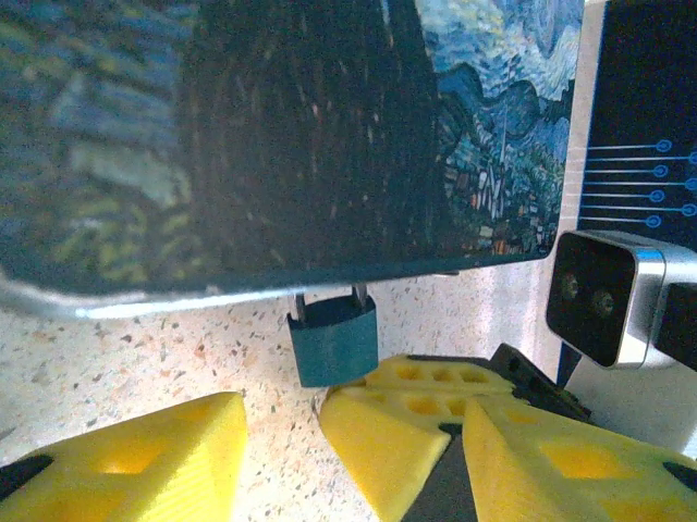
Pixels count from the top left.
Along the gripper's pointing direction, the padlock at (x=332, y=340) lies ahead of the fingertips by 1.0 in.
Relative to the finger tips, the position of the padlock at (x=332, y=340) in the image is higher.
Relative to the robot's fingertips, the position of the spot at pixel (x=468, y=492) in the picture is lower.
